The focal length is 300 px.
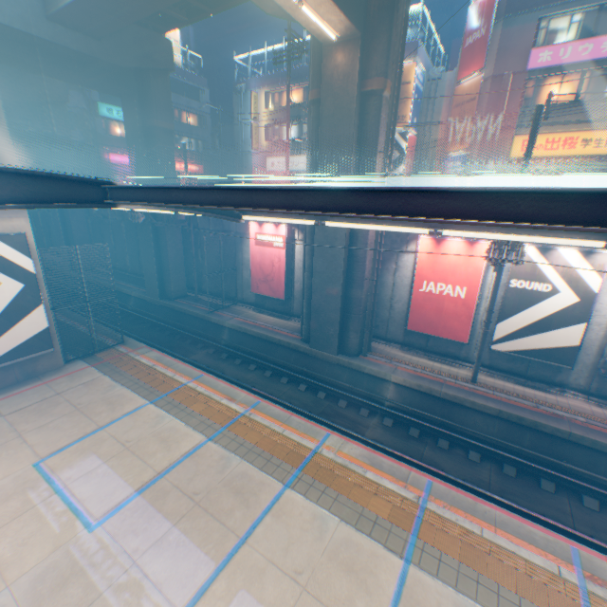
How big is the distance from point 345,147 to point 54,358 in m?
14.4

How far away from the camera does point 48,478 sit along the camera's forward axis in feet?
25.2

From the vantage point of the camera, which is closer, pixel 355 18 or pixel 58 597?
pixel 58 597

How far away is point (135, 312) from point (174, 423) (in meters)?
14.3

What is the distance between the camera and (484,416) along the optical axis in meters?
11.4

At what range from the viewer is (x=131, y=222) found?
25.8 m

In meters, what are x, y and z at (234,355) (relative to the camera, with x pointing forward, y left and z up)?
(16.41, 3.72, -2.79)

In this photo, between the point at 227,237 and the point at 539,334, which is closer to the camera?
the point at 539,334

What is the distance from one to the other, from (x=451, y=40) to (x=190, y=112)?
42.5 m

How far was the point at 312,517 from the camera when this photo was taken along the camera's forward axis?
696 cm

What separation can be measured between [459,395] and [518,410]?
193cm

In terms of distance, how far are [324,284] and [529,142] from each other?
8.65 meters

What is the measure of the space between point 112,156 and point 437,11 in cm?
4597

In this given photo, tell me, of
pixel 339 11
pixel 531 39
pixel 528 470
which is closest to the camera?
pixel 339 11

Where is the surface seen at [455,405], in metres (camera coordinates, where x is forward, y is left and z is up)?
(11.94, -5.99, -4.01)

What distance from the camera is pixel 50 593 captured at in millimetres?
5480

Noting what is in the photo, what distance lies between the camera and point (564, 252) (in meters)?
10.6

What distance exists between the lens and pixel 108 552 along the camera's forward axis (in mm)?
6141

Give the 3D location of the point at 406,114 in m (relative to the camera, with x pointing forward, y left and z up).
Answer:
(24.47, -8.30, 15.25)

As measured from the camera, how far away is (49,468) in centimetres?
798

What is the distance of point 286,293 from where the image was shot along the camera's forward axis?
1862cm

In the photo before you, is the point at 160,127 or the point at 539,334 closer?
the point at 539,334

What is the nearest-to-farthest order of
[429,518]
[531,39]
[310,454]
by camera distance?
[429,518]
[310,454]
[531,39]
